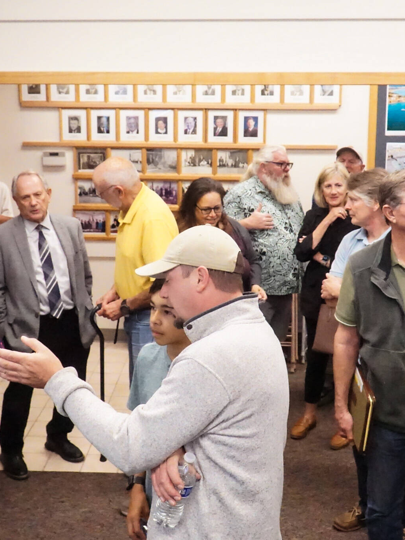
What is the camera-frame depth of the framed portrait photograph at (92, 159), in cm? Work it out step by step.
Opposite edges: (76, 159), (105, 159)
Real size parallel to the image plane ≈ 16.3 cm
Apparent size = 105 - 76 = 29 px
Focal length ≈ 690 px
Depth = focal length * real size / apparent size = 690 * 16.3 / 29 = 387.8 cm
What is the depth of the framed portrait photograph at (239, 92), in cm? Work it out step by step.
Opposite edges: (225, 93), (250, 93)
Real size parallel to the image plane ≈ 13.5 cm
Apparent size = 250 - 225 = 25 px
Depth = focal length * real size / apparent size = 690 * 13.5 / 25 = 372.6 cm
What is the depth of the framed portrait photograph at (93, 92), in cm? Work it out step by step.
Opposite edges: (79, 93), (104, 93)
Real size parallel to the image plane ≈ 13.3 cm
Apparent size = 104 - 79 = 25 px
Depth = focal length * real size / apparent size = 690 * 13.3 / 25 = 367.1 cm
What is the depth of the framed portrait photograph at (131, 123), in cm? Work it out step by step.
Opposite edges: (131, 109), (131, 140)
Real size parallel to the image plane ≈ 17.0 cm
Apparent size = 140 - 109 = 31 px
Depth = focal length * real size / apparent size = 690 * 17.0 / 31 = 378.4 cm
